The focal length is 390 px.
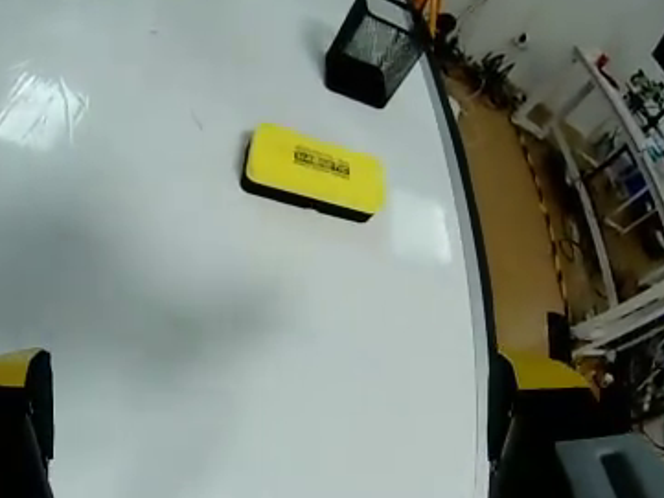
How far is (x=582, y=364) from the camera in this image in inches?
65.23

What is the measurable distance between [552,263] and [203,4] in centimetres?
207.4

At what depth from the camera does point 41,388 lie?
0.070 metres

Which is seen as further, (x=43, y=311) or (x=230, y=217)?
(x=230, y=217)

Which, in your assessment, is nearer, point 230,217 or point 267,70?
point 230,217

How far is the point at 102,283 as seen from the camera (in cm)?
20.2

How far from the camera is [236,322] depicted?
0.233 meters

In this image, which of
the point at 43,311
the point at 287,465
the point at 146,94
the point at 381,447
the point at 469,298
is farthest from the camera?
the point at 469,298

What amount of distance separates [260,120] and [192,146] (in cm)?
7.0

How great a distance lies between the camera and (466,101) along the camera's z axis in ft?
7.292

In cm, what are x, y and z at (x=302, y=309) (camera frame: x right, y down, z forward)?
(-1.9, 4.1, 25.7)

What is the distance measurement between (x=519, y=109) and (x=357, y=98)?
8.233ft

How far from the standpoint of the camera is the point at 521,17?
7.275ft

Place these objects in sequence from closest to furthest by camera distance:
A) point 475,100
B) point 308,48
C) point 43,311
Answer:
point 43,311, point 308,48, point 475,100

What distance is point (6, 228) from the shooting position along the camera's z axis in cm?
18.1

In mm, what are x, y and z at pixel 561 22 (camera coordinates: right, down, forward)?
(1841, -1580, 2197)

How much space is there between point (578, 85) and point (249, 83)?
11.001 feet

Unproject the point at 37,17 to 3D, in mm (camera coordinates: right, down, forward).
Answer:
(-286, -222, 248)

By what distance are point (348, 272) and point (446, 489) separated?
18.8cm

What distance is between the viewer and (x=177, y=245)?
9.28 inches

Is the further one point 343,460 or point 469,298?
point 469,298

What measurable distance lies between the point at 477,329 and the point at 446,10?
8.665 ft

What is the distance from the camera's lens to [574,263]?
6.590 ft
